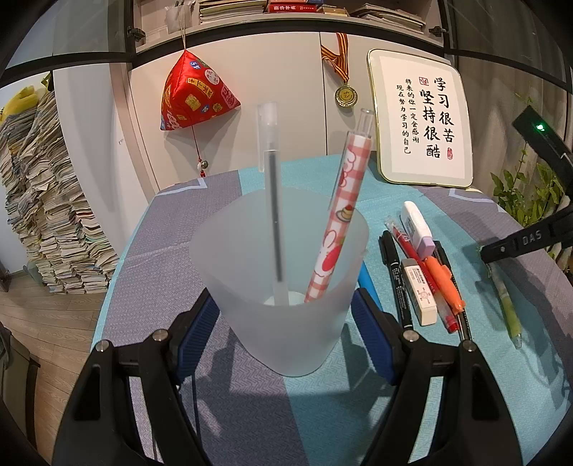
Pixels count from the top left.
Q1. From the camera, how far is pixel (153, 138)?
(1) 48cm
(2) 26cm
(3) 88cm
(4) 161cm
A1. (1) 48cm

Q2. I'd like the distance from the camera to pixel (284, 123).
(1) 14cm
(2) 54cm
(3) 7cm
(4) 28cm
A2. (2) 54cm

Q3. From the camera's point of view, is pixel (270, 70) or pixel (431, 75) farther away?
(1) pixel (431, 75)
(2) pixel (270, 70)
A3. (2) pixel (270, 70)

